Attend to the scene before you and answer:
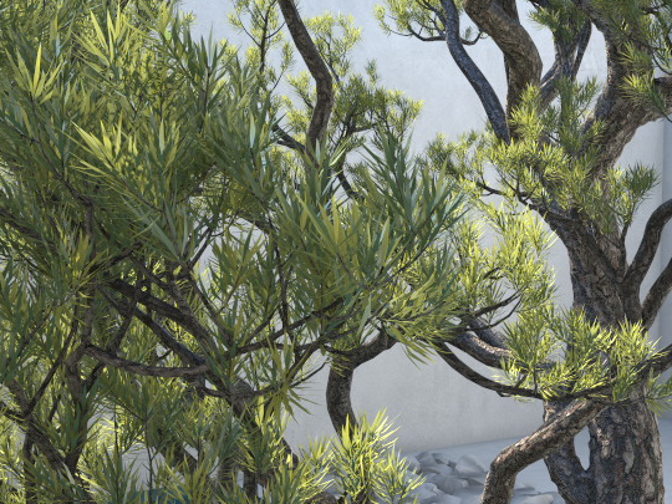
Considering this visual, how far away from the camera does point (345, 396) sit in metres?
1.35

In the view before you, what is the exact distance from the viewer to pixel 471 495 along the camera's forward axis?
4.49 metres

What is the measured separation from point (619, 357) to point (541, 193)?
1.89ft

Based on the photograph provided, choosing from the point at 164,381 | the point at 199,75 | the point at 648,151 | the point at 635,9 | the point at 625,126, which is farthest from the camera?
the point at 648,151

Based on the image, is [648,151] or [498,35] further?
[648,151]

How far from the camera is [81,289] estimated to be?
723mm

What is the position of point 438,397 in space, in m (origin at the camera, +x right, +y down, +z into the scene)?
(0.51, 0.73, 5.49)

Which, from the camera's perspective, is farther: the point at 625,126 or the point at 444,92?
the point at 444,92

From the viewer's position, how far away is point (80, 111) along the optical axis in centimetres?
53

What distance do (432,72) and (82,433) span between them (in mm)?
4833

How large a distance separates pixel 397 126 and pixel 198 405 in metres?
1.71

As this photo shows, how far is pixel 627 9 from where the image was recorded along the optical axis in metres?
1.36

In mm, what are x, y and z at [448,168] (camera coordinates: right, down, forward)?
(249, -184, 2423)

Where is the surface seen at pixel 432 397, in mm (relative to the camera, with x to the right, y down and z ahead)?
(482, 727, 5466)

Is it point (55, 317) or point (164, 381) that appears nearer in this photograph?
point (55, 317)

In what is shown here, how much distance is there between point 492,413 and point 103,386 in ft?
16.7

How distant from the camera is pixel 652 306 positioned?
1628 mm

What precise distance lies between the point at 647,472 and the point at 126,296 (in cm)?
157

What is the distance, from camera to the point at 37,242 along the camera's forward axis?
0.65m

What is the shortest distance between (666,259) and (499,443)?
1.53 meters

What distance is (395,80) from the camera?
5269 mm

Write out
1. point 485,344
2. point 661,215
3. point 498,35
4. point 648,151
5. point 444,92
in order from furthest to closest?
point 648,151, point 444,92, point 485,344, point 498,35, point 661,215

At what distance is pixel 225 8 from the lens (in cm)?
482
